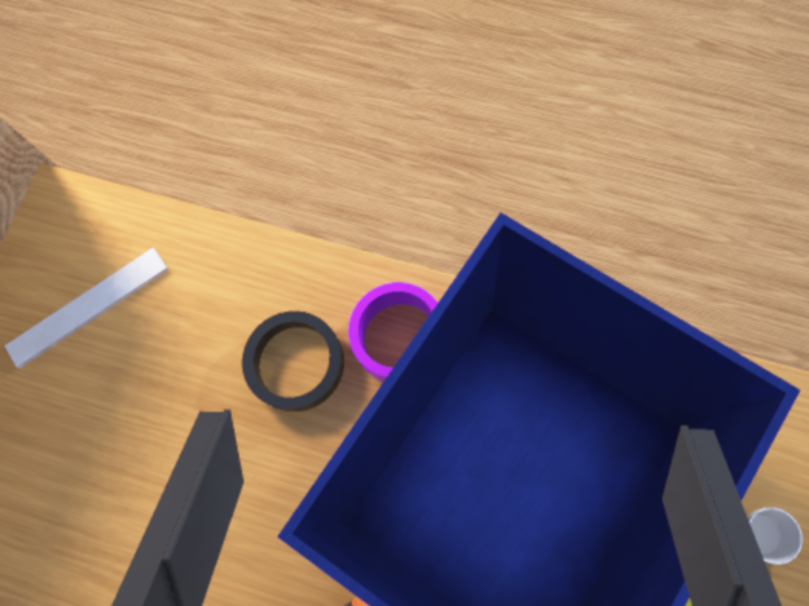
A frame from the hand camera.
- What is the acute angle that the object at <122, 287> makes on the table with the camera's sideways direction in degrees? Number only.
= 36
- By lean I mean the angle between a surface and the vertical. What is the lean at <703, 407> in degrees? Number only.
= 0
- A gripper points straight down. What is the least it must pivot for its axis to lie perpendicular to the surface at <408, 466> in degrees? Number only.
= 0
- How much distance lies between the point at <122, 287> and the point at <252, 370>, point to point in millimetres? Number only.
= 177
